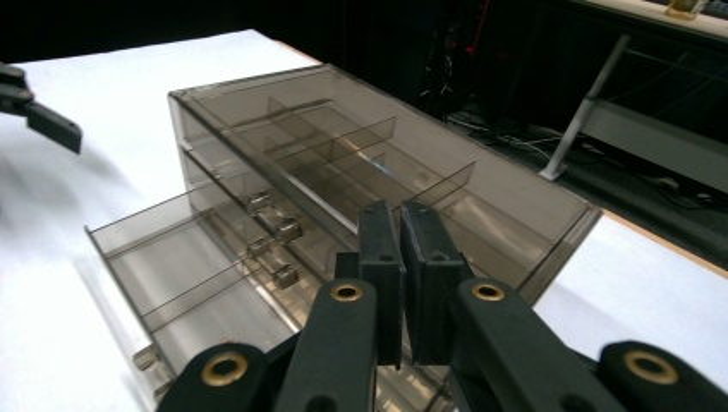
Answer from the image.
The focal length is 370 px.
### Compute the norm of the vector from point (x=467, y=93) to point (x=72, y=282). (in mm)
Somewhere around 1966 mm.

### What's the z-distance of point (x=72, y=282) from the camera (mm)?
The camera is 239 mm from point (x=72, y=282).

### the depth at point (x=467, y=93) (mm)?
Somewhere near 1948 mm.

